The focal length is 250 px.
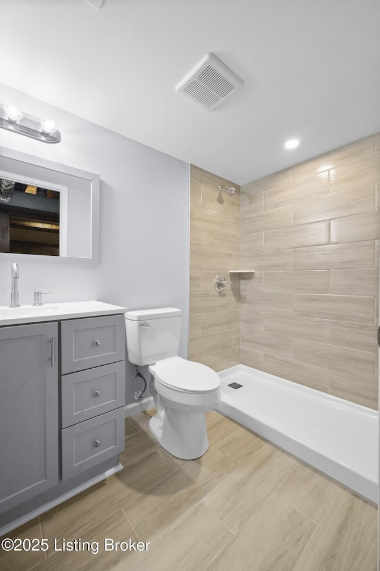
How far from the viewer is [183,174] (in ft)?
7.64

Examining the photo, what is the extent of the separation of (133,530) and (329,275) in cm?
215

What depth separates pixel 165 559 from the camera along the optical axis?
38.9 inches

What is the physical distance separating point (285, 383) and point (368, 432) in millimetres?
758

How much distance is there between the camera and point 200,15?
1.08 metres

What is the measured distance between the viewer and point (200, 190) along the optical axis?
2.46m

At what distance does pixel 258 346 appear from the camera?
2.71 metres

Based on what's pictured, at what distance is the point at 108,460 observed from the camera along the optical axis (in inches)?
55.4

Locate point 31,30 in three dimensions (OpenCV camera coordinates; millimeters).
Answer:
(-742, -1191, 1151)

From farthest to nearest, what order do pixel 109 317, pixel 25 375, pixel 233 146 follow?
pixel 233 146 > pixel 109 317 > pixel 25 375

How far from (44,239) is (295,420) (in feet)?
7.26

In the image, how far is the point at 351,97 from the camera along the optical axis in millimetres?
1517

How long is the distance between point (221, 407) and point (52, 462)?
1.28 m

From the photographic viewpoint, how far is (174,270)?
2270 millimetres

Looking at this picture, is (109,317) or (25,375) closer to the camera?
(25,375)

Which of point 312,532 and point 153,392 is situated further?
point 153,392

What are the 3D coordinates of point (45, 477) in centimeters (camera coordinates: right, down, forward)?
(-67, 88, 114)

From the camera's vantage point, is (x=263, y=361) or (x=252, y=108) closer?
(x=252, y=108)

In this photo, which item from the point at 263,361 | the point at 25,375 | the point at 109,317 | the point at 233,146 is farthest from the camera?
the point at 263,361

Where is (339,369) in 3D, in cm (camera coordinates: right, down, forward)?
(127, 71, 209)

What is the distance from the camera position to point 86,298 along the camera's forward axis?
1.76m

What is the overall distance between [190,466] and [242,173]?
256 centimetres

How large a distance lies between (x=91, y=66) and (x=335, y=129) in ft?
5.57
